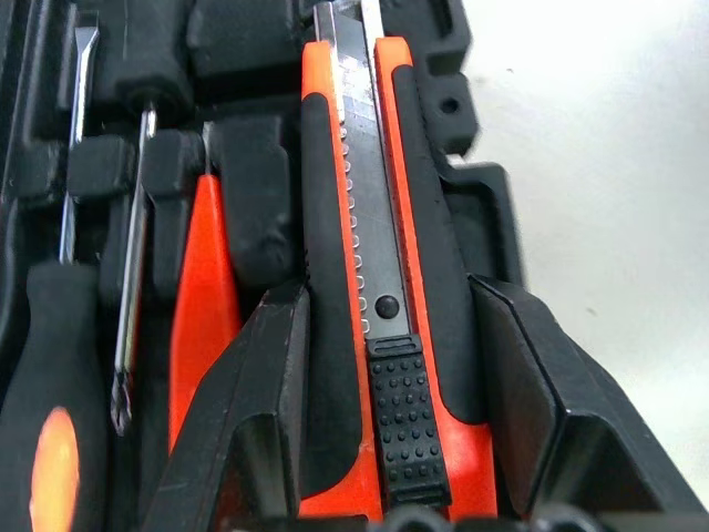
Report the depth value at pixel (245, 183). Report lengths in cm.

I'd say 10.5 centimeters.

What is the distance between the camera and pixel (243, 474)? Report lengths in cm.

It's about 5.8 centimeters away.

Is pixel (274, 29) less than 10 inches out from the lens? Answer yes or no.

Yes

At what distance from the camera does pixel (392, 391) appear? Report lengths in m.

The depth is 0.082 meters.

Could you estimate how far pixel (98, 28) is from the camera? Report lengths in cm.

12.3 centimeters or so.

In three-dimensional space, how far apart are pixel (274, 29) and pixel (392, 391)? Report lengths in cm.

The distance is about 10.2 centimeters.

